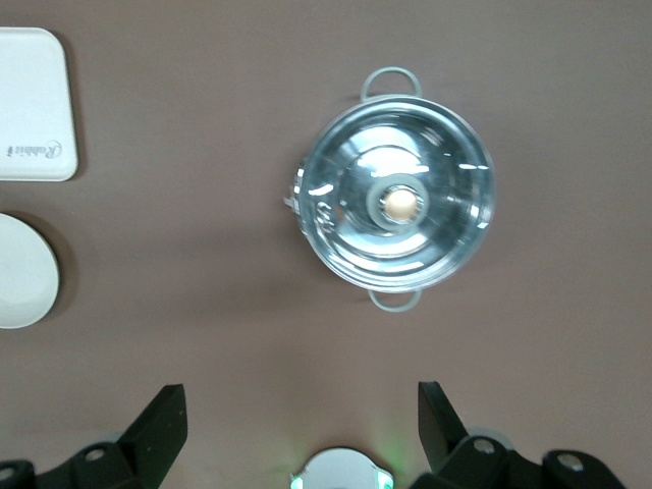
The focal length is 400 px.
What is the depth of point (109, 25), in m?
0.572
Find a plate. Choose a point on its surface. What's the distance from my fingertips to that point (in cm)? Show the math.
Where the fingertips would meet: at (302, 389), depth ~ 16.4 cm
Plate: at (28, 262), depth ~ 65.3 cm
Forward = object depth - fingertip depth = 65.3 - 16.4 = 48.9 cm
Right of the fingertips ~ -49.2 cm
Down from the fingertips ~ -3.3 cm
Total distance = sqrt(forward**2 + right**2 + down**2) = sqrt(48.9**2 + (-49.2)**2 + (-3.3)**2) = 69.4 cm
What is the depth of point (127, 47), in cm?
57.8
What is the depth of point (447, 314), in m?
0.661
